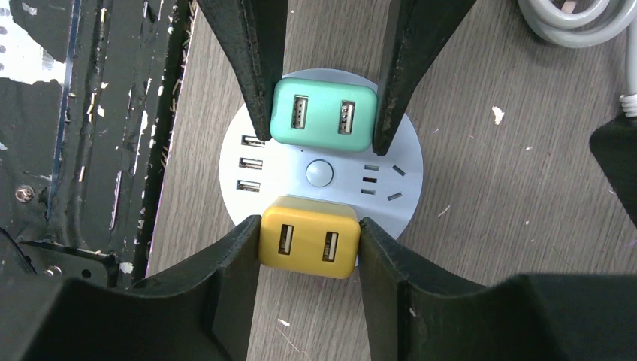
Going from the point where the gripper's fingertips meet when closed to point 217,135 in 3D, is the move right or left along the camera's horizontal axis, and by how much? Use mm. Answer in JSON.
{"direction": "left", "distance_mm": 57}

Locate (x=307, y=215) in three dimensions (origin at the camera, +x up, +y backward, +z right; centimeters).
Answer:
(-1.2, -12.7, -0.3)

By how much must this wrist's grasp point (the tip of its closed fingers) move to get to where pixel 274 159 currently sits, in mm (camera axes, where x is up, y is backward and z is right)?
(31, -21, -18)

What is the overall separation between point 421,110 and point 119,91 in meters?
0.186

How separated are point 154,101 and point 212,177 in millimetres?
60

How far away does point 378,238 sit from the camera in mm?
110

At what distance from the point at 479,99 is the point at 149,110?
0.658ft

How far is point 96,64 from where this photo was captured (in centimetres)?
20.0

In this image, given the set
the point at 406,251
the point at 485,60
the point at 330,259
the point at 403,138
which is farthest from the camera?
the point at 485,60

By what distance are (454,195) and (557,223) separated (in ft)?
0.213

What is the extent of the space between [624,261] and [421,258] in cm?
18.9

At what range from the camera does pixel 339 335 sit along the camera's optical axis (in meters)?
0.085

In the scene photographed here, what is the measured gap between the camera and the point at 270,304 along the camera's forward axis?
0.080 m

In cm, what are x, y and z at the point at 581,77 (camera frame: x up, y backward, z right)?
(6.2, -18.6, 15.4)

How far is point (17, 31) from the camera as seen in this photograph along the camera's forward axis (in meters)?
0.199

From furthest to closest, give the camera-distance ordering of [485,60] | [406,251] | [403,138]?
[485,60] > [403,138] > [406,251]

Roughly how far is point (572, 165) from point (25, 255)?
343 mm

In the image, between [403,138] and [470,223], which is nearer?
[403,138]

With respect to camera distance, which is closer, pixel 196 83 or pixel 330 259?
pixel 330 259

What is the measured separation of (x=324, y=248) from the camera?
127 millimetres

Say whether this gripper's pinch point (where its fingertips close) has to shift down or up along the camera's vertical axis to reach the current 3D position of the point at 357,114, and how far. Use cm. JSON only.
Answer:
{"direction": "up", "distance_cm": 4.4}

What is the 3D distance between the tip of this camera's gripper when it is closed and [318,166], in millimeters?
33

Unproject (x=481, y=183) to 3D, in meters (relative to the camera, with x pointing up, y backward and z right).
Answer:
(0.000, -0.195, 0.101)

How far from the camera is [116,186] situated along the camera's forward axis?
20.8cm

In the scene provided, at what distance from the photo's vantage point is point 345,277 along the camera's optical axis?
0.079 metres

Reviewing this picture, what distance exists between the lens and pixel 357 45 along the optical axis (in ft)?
0.629

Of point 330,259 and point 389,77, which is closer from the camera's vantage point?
point 389,77
